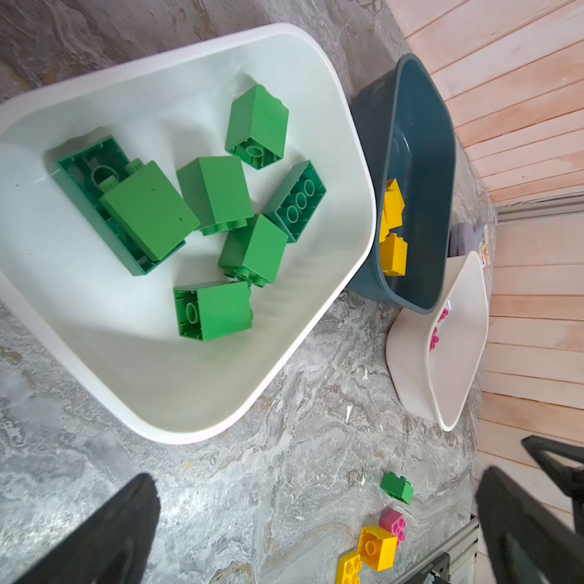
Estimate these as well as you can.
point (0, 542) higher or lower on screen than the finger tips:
lower
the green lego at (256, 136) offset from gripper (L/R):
left 4 cm
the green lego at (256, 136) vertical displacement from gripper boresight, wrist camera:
up 8 cm
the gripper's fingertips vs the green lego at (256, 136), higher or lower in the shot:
lower
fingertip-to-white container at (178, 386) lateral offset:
left 9 cm
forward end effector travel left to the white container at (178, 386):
11 cm
